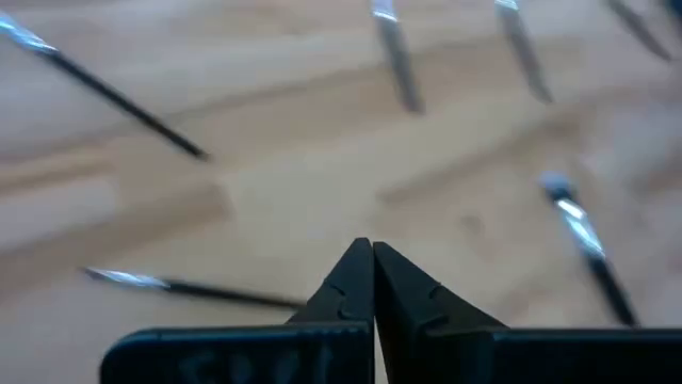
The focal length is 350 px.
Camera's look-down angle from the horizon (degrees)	66°
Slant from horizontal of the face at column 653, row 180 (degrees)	0°
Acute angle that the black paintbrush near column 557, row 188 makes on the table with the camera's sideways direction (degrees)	61°
